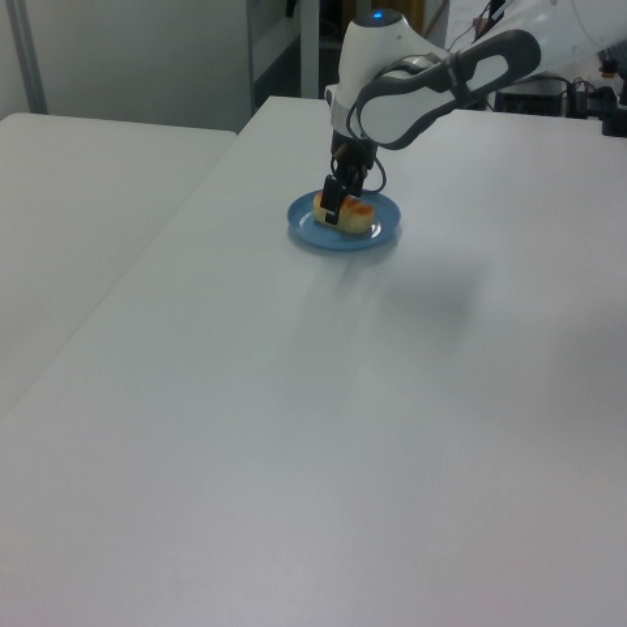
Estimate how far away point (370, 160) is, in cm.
127.4
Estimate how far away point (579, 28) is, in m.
0.924
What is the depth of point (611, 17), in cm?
89.6
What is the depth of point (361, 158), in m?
1.263
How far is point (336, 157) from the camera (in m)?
1.279
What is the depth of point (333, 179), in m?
1.269
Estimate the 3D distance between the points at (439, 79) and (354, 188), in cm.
39.7
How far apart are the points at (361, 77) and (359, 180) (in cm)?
25.6
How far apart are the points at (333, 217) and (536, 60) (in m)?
0.446
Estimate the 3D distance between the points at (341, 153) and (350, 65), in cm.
15.3
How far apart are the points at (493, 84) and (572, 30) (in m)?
0.103
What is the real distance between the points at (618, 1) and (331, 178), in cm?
48.8
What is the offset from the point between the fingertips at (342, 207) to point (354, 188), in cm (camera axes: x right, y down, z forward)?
2.3, -3.4, 1.7
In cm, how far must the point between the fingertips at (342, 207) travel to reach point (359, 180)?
5.4
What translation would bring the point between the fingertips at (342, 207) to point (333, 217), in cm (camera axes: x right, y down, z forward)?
-2.3, 2.4, -5.0
